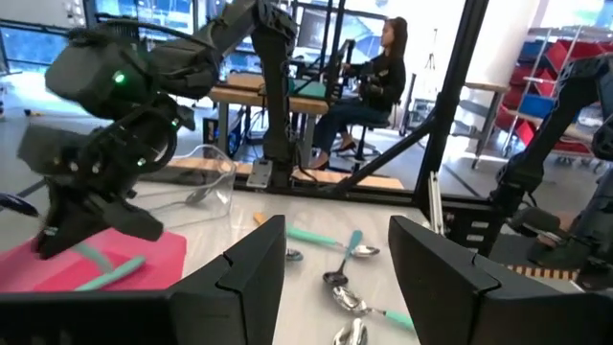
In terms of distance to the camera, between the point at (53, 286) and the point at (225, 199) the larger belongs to the point at (225, 199).
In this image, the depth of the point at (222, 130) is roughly 2.07 meters.
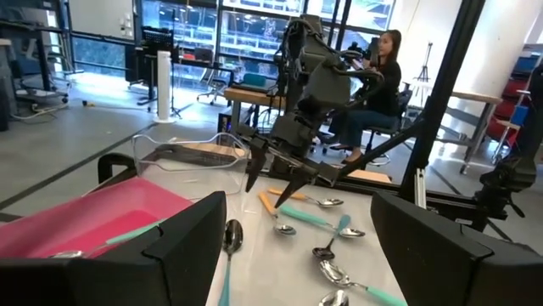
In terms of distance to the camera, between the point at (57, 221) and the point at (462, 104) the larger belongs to the point at (462, 104).
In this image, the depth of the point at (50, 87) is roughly 3.55 meters.
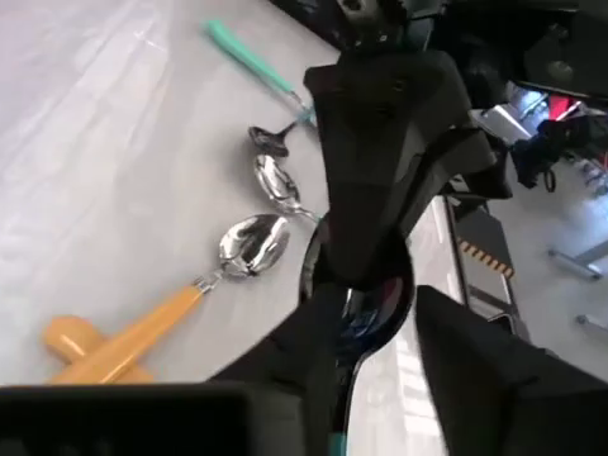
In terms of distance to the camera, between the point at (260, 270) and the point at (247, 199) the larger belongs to the point at (247, 199).
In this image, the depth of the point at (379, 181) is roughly 0.14 meters.
